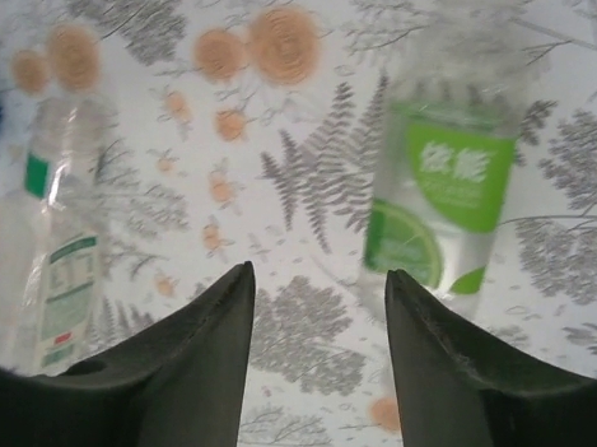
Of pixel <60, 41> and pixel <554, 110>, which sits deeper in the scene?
Pixel <60, 41>.

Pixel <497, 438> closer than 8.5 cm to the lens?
Yep.

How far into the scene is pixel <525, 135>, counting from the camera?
23.4 cm.

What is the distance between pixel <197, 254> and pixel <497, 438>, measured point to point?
30.1 cm.

